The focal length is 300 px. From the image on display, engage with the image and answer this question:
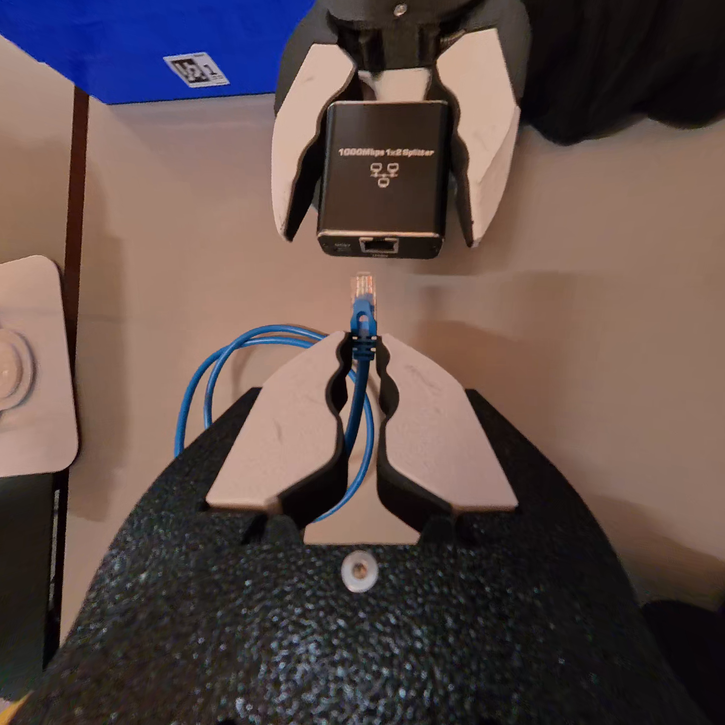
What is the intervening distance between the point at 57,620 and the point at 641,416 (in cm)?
59.1

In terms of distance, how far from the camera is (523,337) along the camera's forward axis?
0.237 m

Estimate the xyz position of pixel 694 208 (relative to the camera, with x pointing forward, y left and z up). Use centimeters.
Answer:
(21.5, -23.5, 10.9)

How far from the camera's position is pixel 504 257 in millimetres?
240

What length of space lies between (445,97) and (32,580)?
556mm

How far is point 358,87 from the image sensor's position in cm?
14.2

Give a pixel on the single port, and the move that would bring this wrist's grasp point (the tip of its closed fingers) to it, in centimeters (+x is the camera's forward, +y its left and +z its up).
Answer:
(380,245), offset (-1.5, -0.8, 3.9)

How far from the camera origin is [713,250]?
21.4 centimetres

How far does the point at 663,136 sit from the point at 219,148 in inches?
14.15

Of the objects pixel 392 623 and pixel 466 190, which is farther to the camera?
pixel 466 190

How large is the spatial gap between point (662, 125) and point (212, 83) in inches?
14.16

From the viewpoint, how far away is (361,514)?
26.1 cm

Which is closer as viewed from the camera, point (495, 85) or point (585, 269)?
point (495, 85)

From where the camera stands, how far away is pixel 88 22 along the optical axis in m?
0.219

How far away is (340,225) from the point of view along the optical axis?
0.401 ft

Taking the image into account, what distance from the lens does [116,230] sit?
0.308 meters

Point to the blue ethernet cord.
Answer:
[188, 392]

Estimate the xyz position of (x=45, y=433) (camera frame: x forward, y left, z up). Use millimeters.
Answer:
(318, 332, -74)

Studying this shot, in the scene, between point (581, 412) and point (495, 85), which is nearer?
point (495, 85)
